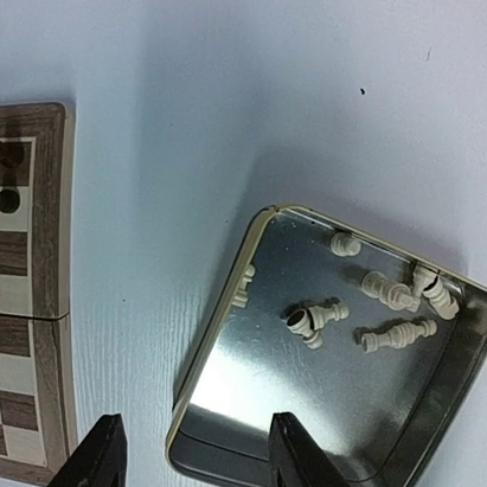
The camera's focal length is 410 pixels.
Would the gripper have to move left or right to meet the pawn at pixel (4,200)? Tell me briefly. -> Measured against the claw, the pawn at pixel (4,200) lies left.
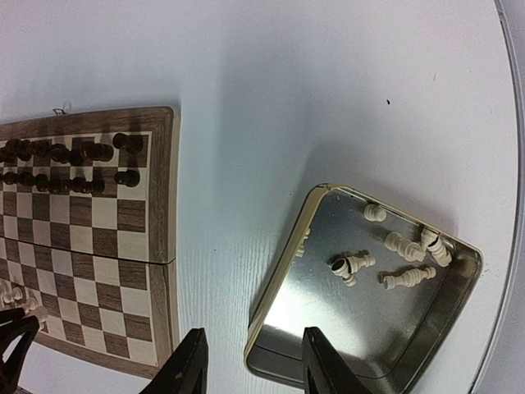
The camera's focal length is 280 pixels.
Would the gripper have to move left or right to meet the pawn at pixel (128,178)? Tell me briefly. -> Measured against the claw, the pawn at pixel (128,178) lies left.
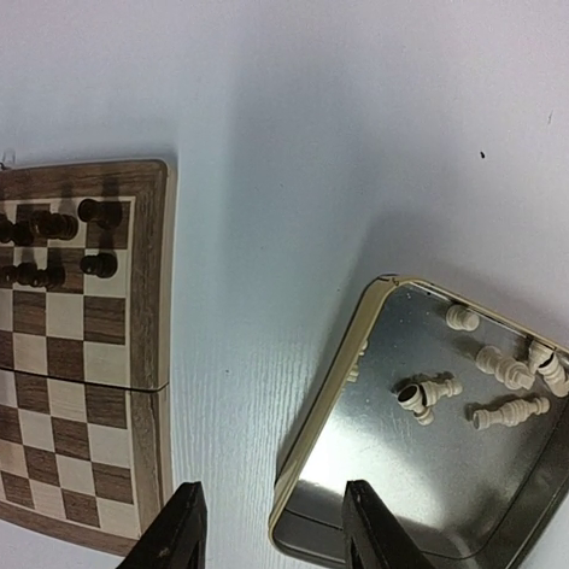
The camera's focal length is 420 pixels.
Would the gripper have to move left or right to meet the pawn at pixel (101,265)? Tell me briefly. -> Measured against the claw, the pawn at pixel (101,265) lies left.
